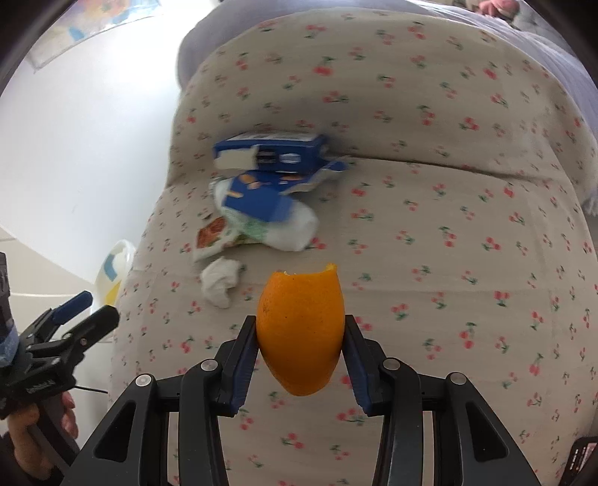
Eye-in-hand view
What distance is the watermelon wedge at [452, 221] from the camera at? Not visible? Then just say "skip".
skip
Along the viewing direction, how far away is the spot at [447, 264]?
about 5.8 inches
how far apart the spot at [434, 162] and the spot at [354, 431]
about 9.0 inches
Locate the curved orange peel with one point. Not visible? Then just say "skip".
[301, 329]
